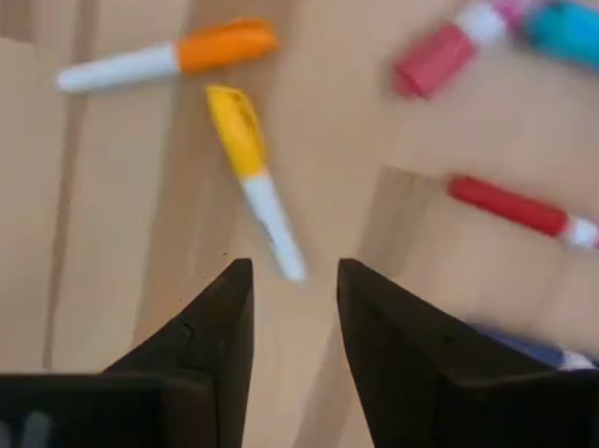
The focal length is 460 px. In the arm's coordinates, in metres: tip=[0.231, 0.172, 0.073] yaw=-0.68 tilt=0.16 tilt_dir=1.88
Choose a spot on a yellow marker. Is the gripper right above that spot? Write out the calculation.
Yellow marker: at (253, 180)
Where the gripper would land: (303, 189)
Offset right in the picture: about -0.020 m
Offset up in the picture: about 0.004 m
Picture right, in the arm's axes = (cos(yaw), sin(yaw)) = (cos(-0.68), sin(-0.68)) = (0.778, -0.629)
Picture up, in the arm's axes = (-sin(yaw), cos(yaw)) = (0.629, 0.778)
Move = offset right * picture right + offset up * picture up = -0.020 * (0.778, -0.629) + 0.004 * (0.629, 0.778) = (-0.013, 0.016) m
Target = tip + move = (0.231, 0.172) + (-0.013, 0.016) = (0.218, 0.188) m
Distance to move = sqrt((-0.013)^2 + 0.016^2) = 0.021 m
Lined up (within 0.02 m)? 0.021 >= 0.02, so no
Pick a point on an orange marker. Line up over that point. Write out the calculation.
Orange marker: at (168, 58)
Where the gripper would land: (303, 189)
Offset right in the picture: about -0.052 m
Offset up in the picture: about 0.050 m
Picture right, in the arm's axes = (cos(yaw), sin(yaw)) = (cos(-0.68), sin(-0.68)) = (0.778, -0.629)
Picture up, in the arm's axes = (-sin(yaw), cos(yaw)) = (0.629, 0.778)
Move = offset right * picture right + offset up * picture up = -0.052 * (0.778, -0.629) + 0.050 * (0.629, 0.778) = (-0.009, 0.072) m
Target = tip + move = (0.231, 0.172) + (-0.009, 0.072) = (0.222, 0.244) m
Distance to move = sqrt((-0.009)^2 + 0.072^2) = 0.073 m
Lined up already (within 0.02 m)? 0.073 >= 0.02, so no
